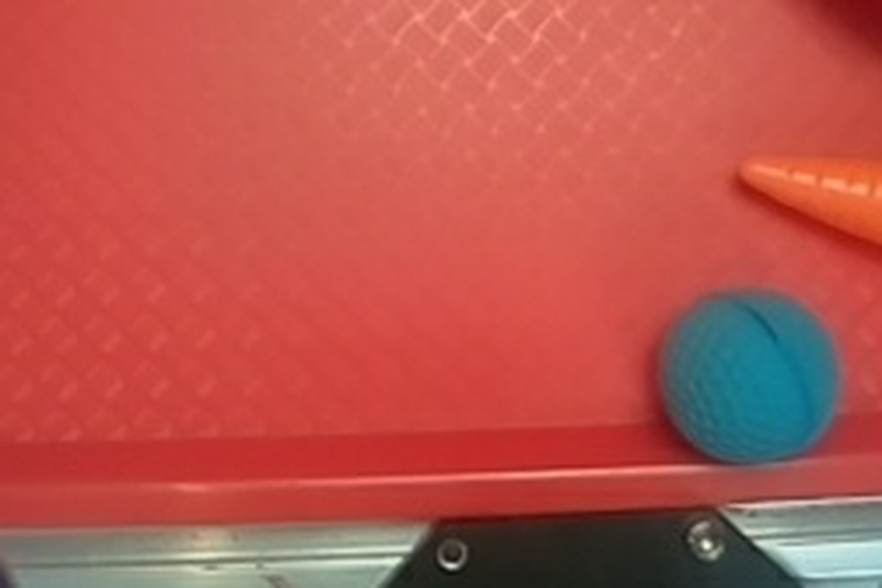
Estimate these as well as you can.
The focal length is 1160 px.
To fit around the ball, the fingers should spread 40 mm.
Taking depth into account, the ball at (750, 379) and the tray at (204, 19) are 155 mm apart.
